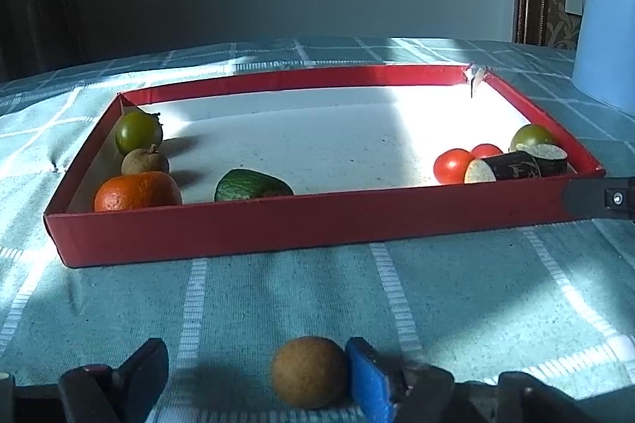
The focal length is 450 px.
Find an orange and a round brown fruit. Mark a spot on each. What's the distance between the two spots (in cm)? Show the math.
Orange: at (149, 188), depth: about 21.4 cm
Round brown fruit: at (310, 368), depth: about 13.8 cm
Offset in the image plane: about 9.5 cm
Depth offset = 21.4 - 13.8 = 7.6 cm
Distance = sqrt(offset in the image plane^2 + depth offset^2) = sqrt(9.5^2 + 7.6^2) = 12.2 cm
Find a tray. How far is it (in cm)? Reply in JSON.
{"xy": [357, 137], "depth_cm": 31.3}
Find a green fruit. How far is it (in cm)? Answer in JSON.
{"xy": [139, 129], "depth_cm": 29.8}
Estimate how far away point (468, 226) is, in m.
0.217
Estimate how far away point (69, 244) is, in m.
0.211
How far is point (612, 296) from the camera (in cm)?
17.2
